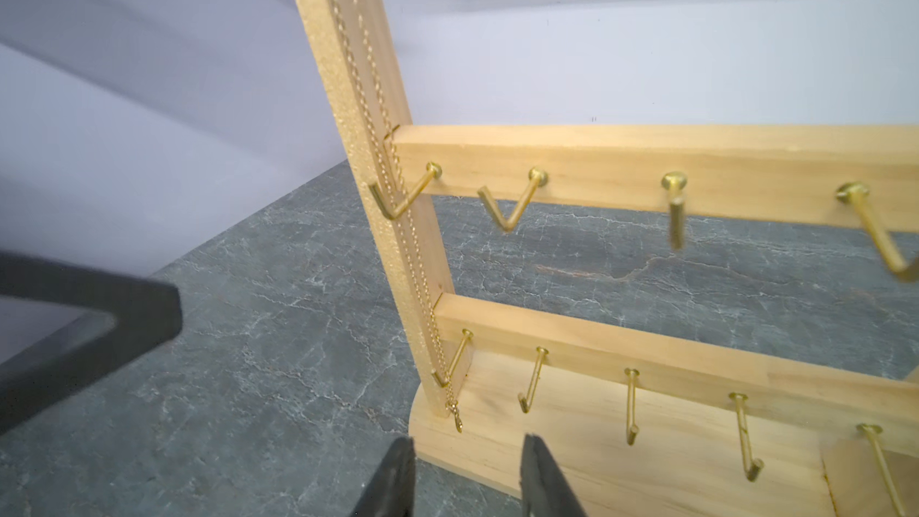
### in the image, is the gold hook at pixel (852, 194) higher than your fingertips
Yes

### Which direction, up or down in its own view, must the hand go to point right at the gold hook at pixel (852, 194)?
Up

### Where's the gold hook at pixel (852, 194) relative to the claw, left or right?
Right

